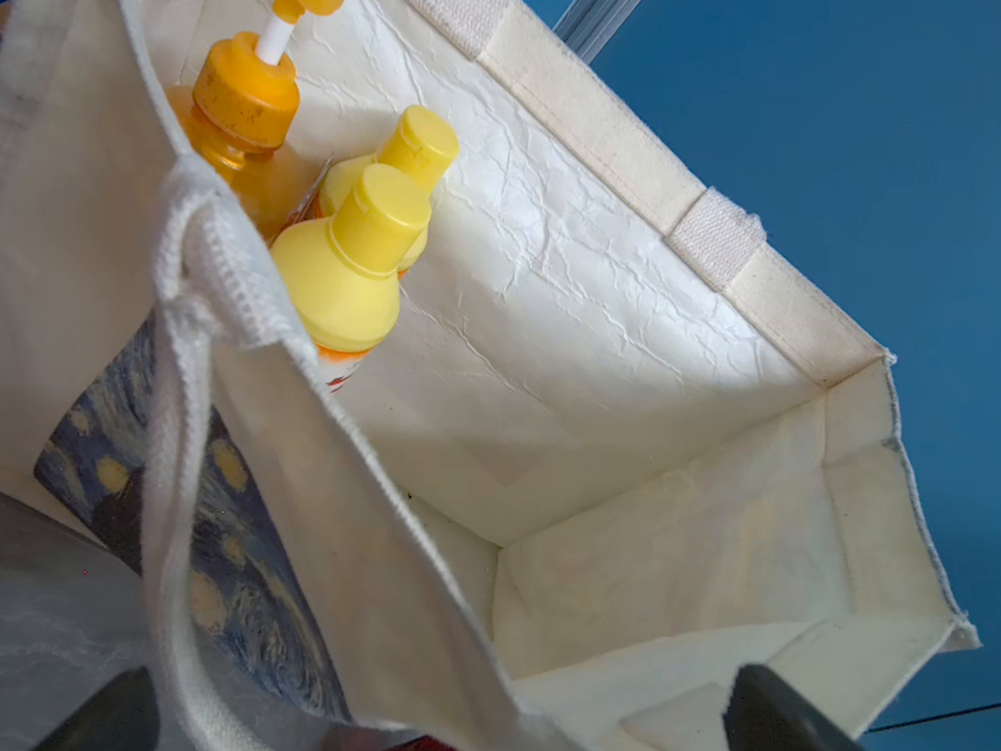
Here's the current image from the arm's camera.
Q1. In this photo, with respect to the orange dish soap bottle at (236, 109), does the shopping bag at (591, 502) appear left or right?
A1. right

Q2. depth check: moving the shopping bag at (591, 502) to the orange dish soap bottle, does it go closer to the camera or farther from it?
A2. closer

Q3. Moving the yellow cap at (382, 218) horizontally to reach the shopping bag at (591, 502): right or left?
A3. right

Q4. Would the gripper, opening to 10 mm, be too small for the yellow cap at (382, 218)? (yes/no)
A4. yes

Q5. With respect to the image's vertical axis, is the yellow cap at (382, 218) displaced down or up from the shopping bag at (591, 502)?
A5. up

